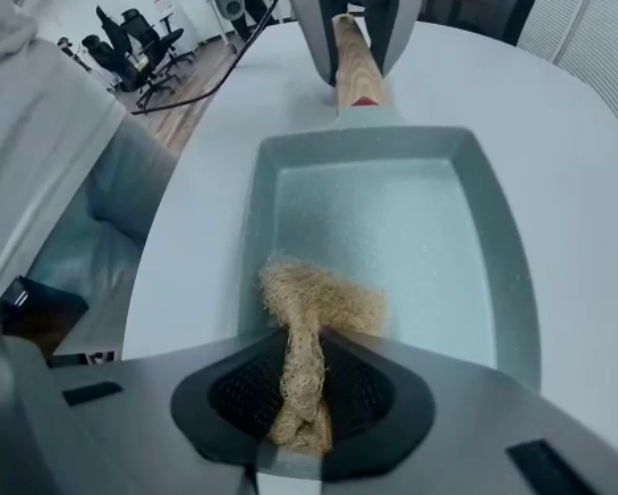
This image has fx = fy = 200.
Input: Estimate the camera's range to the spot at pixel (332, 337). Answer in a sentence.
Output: I'd estimate 9.7 centimeters.
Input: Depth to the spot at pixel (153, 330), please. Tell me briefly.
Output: Depth: 13.5 centimeters.
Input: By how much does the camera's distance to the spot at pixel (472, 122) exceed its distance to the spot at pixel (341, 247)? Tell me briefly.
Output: by 2.0 centimeters
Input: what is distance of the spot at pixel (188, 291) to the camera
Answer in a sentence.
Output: That's 14.2 centimeters.
